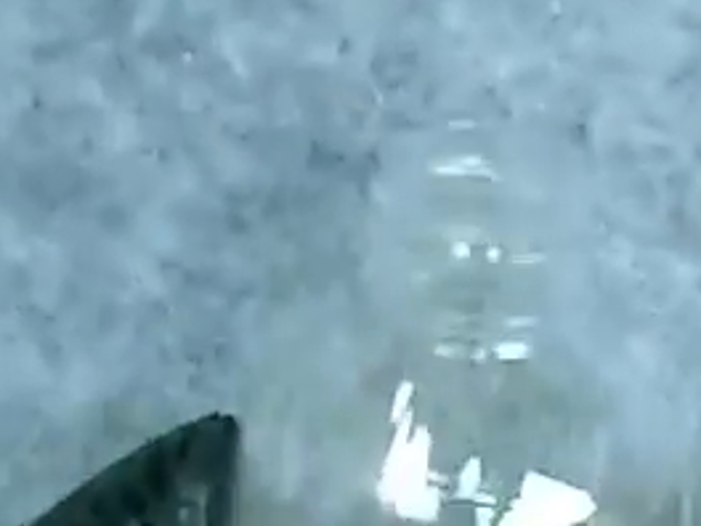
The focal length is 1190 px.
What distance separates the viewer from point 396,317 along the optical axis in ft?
0.415

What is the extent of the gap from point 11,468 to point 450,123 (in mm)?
62

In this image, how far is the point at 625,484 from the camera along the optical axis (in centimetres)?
13.4

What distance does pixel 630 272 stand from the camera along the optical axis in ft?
0.408

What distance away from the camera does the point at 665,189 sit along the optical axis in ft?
0.398

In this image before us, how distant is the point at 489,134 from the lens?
119 mm

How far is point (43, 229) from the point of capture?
0.403 ft

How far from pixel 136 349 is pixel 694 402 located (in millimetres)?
60

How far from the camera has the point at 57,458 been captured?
133 millimetres

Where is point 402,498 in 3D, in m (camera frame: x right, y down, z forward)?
(0.005, 0.025, 0.127)

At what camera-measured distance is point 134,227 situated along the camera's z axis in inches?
4.83

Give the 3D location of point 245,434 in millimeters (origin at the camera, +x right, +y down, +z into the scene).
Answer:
(-11, 18, 129)

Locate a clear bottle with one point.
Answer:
[481,394]

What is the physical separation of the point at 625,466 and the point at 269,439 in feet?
0.129
